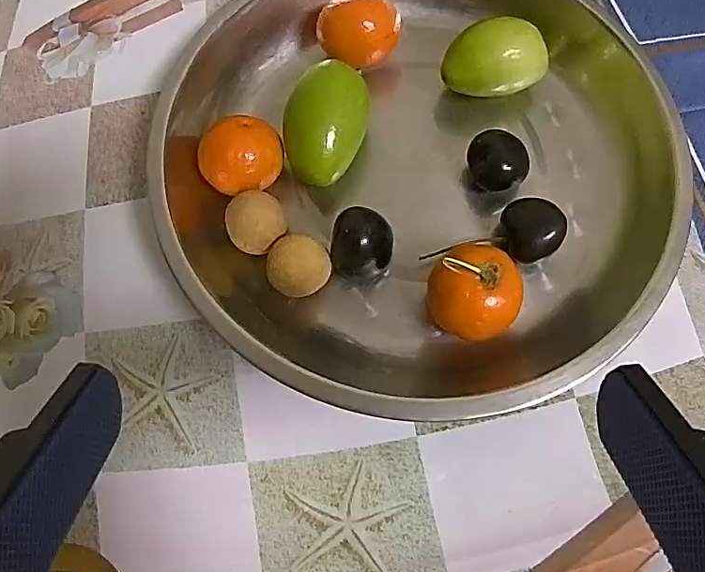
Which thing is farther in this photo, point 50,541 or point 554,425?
point 554,425

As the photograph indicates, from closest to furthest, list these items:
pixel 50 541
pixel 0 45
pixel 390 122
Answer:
pixel 50 541, pixel 390 122, pixel 0 45

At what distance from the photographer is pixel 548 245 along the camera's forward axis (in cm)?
22.2

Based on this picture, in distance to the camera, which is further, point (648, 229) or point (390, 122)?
point (390, 122)

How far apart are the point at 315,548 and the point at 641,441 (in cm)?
14.8

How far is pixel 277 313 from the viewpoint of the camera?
0.738 ft

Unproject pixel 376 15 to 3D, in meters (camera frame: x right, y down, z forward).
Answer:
(0.011, -0.124, 0.243)

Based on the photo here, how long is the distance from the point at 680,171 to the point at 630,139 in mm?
36

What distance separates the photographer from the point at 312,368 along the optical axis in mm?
198

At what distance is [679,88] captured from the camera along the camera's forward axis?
0.264 metres

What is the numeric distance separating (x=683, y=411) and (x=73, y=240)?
0.282m

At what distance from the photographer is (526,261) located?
0.227m

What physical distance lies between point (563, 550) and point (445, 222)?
0.146 metres

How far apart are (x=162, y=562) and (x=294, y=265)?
13.0 centimetres

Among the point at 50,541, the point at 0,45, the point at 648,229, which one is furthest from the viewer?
the point at 0,45

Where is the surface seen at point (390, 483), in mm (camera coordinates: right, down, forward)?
(14, 75, 210)

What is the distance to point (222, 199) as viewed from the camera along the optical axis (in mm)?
242

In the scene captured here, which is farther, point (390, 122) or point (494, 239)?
point (390, 122)

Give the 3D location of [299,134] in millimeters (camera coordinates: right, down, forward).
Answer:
(-22, -61, 228)

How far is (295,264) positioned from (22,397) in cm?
13.9

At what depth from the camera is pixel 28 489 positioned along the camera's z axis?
0.242 ft

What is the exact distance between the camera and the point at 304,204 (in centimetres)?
24.7

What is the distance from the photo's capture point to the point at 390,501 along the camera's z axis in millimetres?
207
